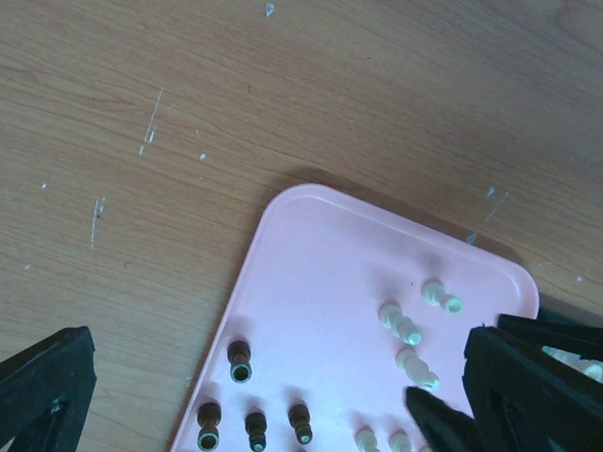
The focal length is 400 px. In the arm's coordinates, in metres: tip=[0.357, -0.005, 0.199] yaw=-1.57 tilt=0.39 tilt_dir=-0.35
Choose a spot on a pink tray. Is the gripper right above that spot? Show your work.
Pink tray: at (329, 257)
Spot straight below the gripper: (242, 238)
Error right in the picture ≈ 0.061 m
Error up in the picture ≈ -0.014 m
Picture right, in the arm's axes = (cos(yaw), sin(yaw)) = (cos(-1.57), sin(-1.57)) = (0.001, -1.000)
Picture up, in the arm's axes = (-sin(yaw), cos(yaw)) = (1.000, 0.001)
Move = error right · picture right + error up · picture up = 0.061 · (0.001, -1.000) + (-0.014) · (1.000, 0.001) = (-0.014, -0.061) m
Goal = tip + move = (0.357, -0.005) + (-0.014, -0.061) = (0.343, -0.066) m
Distance to move = √((-0.014)² + (-0.061)²) = 0.063 m
Lined up (within 0.02 m)? 0.063 ≥ 0.02, so no
